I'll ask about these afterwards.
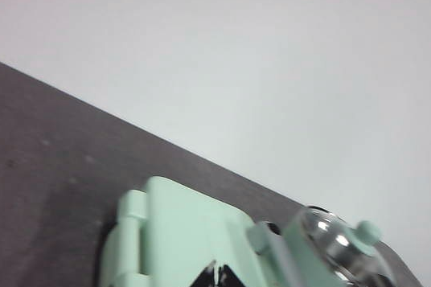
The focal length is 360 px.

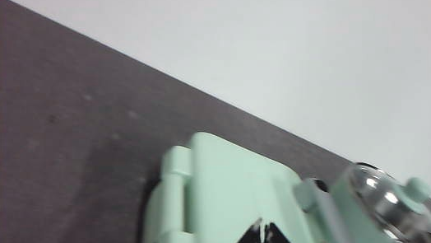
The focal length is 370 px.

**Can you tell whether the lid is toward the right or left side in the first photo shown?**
right

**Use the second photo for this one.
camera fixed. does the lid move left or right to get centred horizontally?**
left

